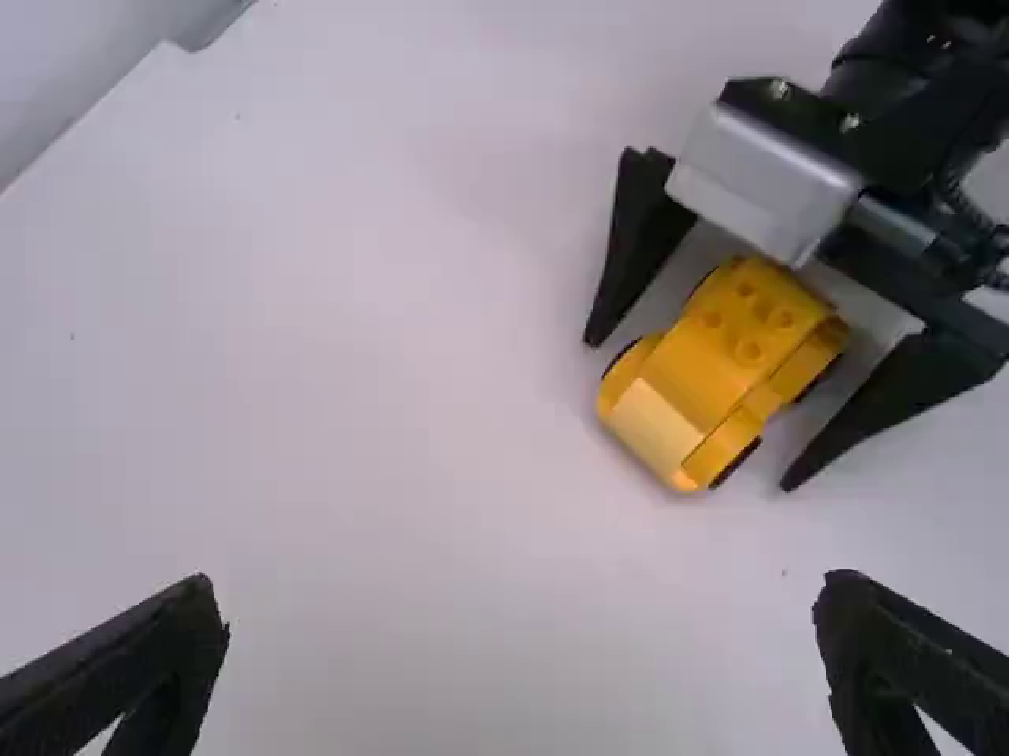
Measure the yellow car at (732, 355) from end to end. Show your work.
Actual span ≈ 8.3 cm
Endpoints: (634, 454), (803, 285)
Apparent span = √((803 - 634)² + (454 - 285)²) = 239 px
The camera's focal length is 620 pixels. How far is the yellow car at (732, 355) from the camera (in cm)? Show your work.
Distance = focal length · actual span / apparent span = 620 · 8.3 / 239 = 21.5 cm
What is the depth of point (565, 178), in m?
0.302
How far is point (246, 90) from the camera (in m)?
0.346
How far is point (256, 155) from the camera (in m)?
0.329
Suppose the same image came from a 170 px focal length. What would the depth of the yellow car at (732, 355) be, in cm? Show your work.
Distance = focal length · actual span / apparent span = 170 · 8.3 / 239 = 5.9 cm
